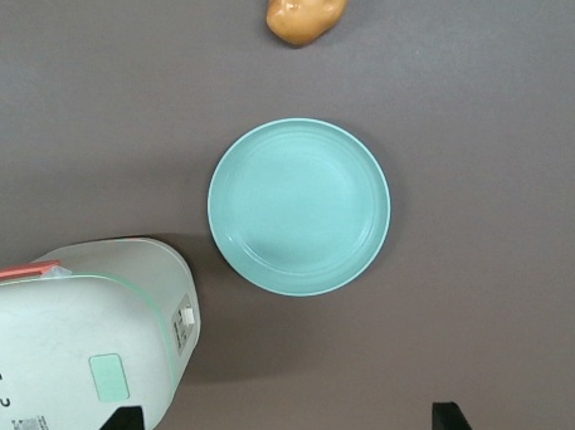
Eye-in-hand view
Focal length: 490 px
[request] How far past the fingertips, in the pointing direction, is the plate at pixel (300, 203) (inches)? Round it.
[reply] Approximately 16 inches.
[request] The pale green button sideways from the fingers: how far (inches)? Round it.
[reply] Should be 7 inches to the left.
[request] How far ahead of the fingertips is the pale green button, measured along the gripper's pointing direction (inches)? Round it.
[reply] 9 inches forward.
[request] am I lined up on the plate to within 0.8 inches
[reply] No.
